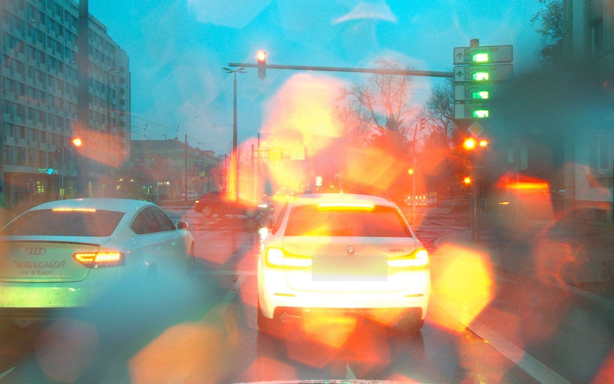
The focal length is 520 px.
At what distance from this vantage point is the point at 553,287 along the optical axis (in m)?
8.38

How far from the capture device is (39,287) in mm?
4959

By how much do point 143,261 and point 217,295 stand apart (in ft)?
4.32

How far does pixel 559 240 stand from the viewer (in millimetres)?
15683

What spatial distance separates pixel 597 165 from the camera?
17023 mm

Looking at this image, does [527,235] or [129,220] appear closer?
[129,220]

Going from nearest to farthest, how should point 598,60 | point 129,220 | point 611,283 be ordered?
point 129,220
point 611,283
point 598,60

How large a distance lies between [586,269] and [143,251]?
314 inches

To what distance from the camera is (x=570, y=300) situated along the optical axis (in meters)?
7.82

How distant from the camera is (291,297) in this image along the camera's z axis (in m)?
4.74

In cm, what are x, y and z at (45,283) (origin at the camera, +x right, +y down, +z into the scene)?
(-258, 87, 499)

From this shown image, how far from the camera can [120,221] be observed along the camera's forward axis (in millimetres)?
5627

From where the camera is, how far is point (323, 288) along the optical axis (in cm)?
486

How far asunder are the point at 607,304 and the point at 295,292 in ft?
15.6

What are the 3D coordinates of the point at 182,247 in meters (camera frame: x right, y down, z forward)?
(-1.91, 0.83, 7.61)

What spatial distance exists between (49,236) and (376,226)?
10.5ft

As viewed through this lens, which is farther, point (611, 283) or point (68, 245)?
point (611, 283)

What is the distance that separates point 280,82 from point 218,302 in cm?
6501

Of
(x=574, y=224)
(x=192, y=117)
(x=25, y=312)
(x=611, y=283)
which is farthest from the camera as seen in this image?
(x=192, y=117)

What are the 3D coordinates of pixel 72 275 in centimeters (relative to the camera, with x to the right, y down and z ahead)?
(-234, 81, 505)

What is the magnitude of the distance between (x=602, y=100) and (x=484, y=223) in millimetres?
14375

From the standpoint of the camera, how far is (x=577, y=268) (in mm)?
9595
